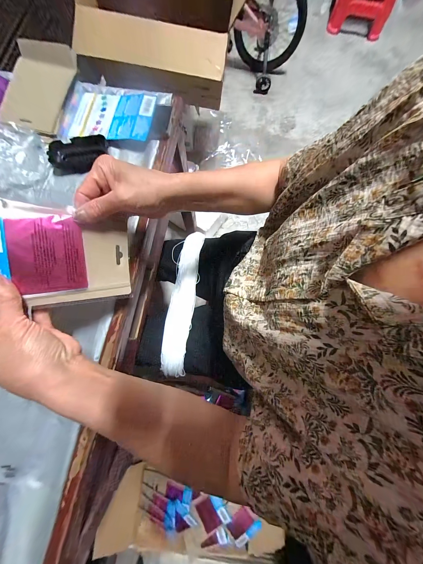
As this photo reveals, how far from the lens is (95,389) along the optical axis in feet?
0.66

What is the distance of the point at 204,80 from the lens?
715 mm

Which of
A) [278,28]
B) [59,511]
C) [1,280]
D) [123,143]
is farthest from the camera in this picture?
[278,28]

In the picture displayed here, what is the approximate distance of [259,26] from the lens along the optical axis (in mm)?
1232

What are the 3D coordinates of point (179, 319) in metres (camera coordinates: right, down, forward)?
(-0.079, 0.095, 0.488)

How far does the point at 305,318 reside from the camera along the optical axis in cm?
21.5

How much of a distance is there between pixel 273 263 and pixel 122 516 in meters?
1.12

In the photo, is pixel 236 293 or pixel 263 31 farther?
pixel 263 31

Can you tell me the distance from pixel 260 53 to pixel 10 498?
231.3 cm

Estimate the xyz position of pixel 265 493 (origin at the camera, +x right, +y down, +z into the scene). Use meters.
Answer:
(0.051, 0.201, 0.185)

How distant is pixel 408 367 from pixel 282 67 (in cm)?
208.2

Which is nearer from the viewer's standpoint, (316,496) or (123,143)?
(316,496)

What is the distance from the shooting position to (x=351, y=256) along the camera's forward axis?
17.7cm

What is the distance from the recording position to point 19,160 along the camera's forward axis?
38.3 centimetres

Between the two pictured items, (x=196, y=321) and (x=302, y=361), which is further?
(x=196, y=321)

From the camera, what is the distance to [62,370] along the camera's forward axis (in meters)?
0.19

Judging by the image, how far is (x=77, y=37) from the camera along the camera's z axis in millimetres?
679

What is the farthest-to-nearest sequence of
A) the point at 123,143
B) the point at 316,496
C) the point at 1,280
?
the point at 123,143
the point at 1,280
the point at 316,496

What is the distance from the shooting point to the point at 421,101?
171 mm

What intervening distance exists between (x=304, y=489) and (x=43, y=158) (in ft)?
2.04

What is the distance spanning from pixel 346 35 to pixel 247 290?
2530mm

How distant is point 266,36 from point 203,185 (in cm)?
181.4

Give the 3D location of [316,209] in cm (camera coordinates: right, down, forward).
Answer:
(13.2, -9.1, 24.6)
